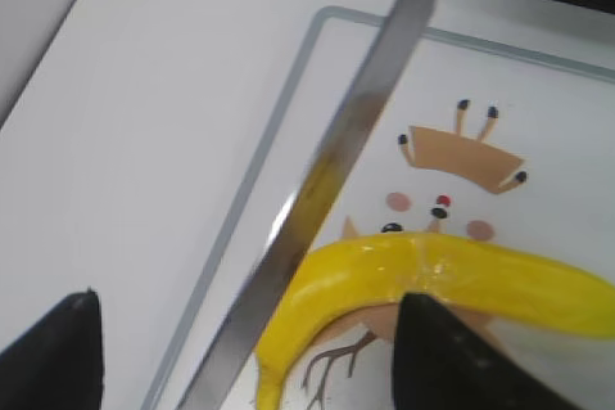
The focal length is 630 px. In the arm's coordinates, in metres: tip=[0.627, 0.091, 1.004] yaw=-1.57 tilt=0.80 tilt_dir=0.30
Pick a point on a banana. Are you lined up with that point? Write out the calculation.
Banana: at (443, 278)
Going straight down, the gripper lands at: (365, 404)
Offset right in the image ≈ 0.043 m
Offset up in the image ≈ 0.054 m
Image right, in the arm's axes = (cos(yaw), sin(yaw)) = (cos(-1.57), sin(-1.57)) = (0.001, -1.000)
Image up, in the arm's axes = (-sin(yaw), cos(yaw)) = (1.000, 0.001)
Move = offset right × image right + offset up × image up = 0.043 × (0.001, -1.000) + 0.054 × (1.000, 0.001) = (0.054, -0.043) m
New position = tip + move = (0.627, 0.091) + (0.054, -0.043) = (0.681, 0.048) m
Length of the move = √(0.054² + (-0.043)²) = 0.069 m
Lined up (within 0.02 m)? 0.069 ≥ 0.02, so no
